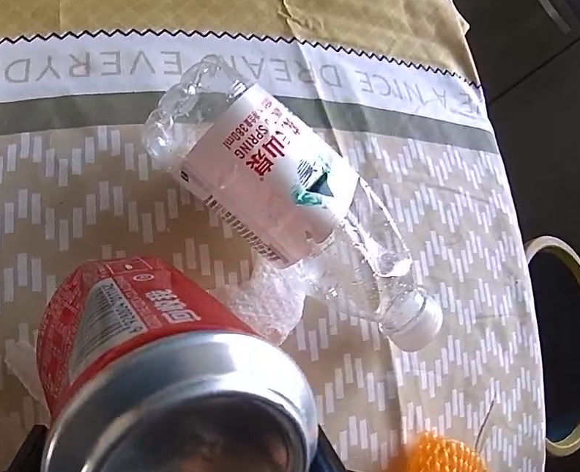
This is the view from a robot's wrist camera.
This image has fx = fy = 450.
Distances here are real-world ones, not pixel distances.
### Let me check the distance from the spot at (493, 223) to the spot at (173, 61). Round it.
26 cm.

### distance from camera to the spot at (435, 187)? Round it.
32 cm.

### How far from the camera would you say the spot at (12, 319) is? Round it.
18 cm.

